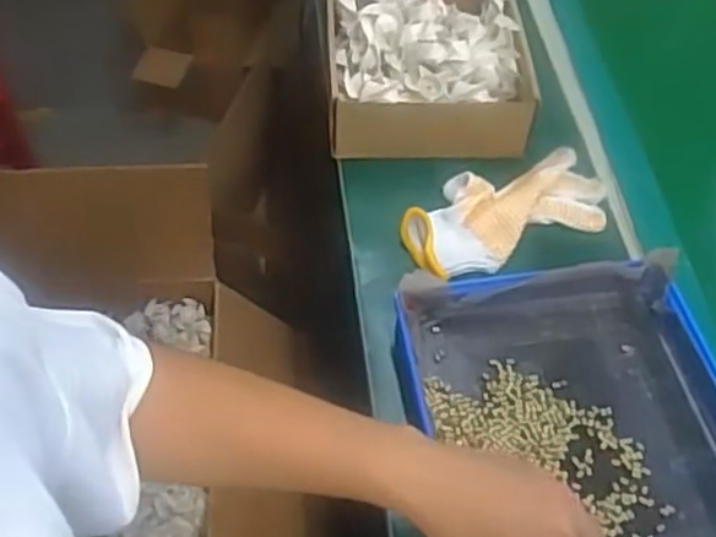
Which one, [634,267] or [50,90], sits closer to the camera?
[634,267]

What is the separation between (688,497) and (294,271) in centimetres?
98.5

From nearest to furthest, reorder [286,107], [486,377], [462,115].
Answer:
[486,377]
[462,115]
[286,107]

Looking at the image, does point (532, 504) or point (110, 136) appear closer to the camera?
point (532, 504)

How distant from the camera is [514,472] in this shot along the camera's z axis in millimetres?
521

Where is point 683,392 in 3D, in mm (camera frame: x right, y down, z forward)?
(259, 99, 667)

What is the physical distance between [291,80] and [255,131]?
0.140 metres

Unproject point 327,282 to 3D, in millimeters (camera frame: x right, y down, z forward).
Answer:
(-54, 25, 1505)

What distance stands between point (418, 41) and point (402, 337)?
31.0 centimetres

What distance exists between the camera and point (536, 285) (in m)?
0.699

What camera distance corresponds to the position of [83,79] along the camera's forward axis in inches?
75.47

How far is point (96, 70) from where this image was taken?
6.263 feet

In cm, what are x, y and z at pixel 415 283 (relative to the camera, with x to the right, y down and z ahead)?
(4.5, 1.2, 66.8)

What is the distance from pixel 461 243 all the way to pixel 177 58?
50.62 inches

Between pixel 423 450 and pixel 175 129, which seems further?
pixel 175 129

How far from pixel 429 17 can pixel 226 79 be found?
42.61 inches

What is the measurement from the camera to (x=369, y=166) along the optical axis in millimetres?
843

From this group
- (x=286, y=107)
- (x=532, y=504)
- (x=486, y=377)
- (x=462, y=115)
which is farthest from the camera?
(x=286, y=107)

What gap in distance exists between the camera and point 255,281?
1491 millimetres

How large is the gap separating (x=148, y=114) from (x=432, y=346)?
1379 mm

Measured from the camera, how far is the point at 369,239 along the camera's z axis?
2.505ft

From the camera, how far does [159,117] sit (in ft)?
6.195

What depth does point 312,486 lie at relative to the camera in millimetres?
519
